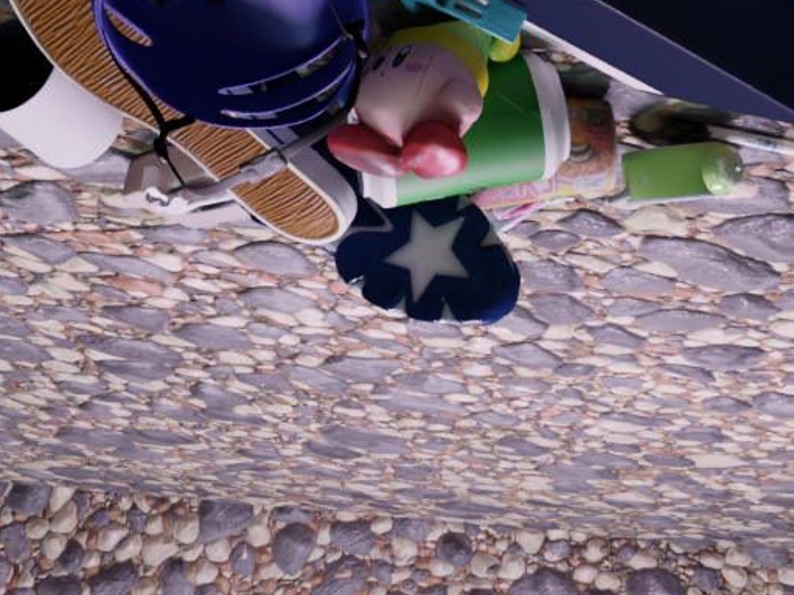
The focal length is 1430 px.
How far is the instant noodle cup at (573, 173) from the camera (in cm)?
106.0
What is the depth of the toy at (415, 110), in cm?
89.6
